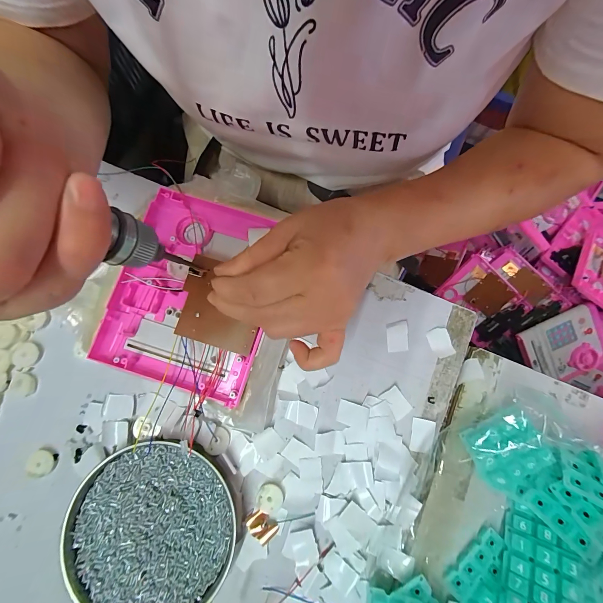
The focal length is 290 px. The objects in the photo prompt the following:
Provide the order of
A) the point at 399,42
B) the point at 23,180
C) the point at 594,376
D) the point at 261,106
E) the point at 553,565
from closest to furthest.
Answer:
1. the point at 23,180
2. the point at 399,42
3. the point at 261,106
4. the point at 553,565
5. the point at 594,376

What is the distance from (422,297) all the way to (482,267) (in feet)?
1.297

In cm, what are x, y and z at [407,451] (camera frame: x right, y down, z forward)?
(9.7, 13.7, 26.5)

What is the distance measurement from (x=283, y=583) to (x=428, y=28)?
39.8 cm

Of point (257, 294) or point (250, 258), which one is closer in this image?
point (257, 294)

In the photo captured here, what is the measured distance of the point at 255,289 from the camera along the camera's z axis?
16.6 centimetres

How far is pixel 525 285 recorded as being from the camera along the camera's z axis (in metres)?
0.605

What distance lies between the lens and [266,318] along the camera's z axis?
0.596ft

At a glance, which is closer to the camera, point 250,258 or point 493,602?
point 250,258

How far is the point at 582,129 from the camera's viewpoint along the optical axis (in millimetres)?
216

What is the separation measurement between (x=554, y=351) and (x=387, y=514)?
535 millimetres

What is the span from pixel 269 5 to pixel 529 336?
670 millimetres

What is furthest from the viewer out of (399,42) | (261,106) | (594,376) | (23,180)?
(594,376)

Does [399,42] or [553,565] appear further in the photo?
[553,565]

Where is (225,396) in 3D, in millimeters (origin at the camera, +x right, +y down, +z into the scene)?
(-63, 80, 243)

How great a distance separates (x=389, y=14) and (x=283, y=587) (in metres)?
0.398

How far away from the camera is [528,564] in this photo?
0.221 metres

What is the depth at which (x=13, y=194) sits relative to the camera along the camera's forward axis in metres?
0.074

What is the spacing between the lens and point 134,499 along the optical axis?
0.241 m

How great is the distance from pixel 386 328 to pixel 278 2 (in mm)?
249

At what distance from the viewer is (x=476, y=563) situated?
23.8 centimetres

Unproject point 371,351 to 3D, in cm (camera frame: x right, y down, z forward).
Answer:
(6.9, 4.9, 28.4)

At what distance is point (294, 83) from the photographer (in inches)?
6.92
